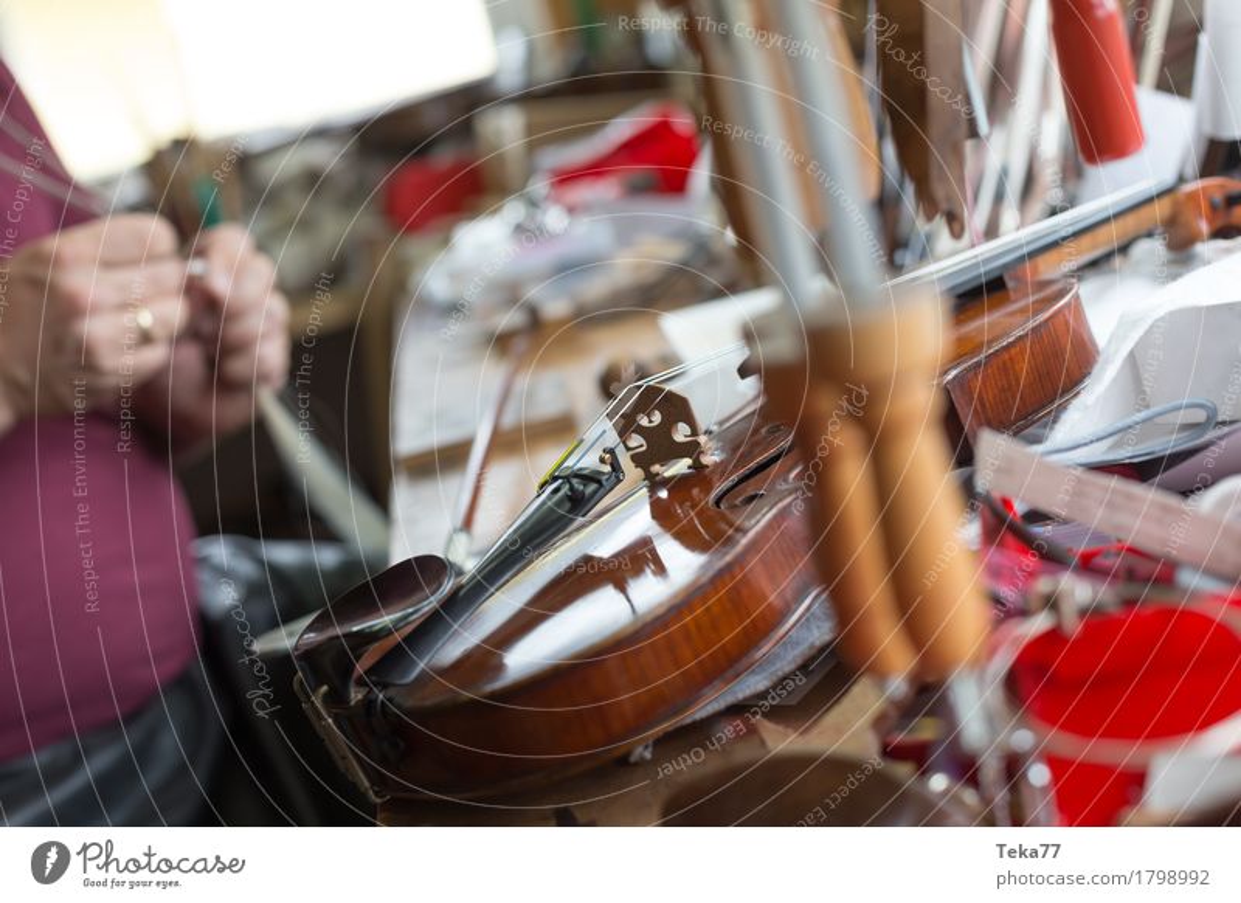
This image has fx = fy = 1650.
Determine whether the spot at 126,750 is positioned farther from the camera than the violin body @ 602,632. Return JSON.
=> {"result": true}
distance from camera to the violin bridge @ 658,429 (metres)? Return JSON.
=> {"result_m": 0.62}
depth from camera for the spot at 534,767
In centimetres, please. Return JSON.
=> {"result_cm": 58}
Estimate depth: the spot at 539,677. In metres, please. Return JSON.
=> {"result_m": 0.56}
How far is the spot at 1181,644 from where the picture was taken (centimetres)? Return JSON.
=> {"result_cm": 55}
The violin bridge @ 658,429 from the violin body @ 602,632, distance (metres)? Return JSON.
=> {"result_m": 0.09}
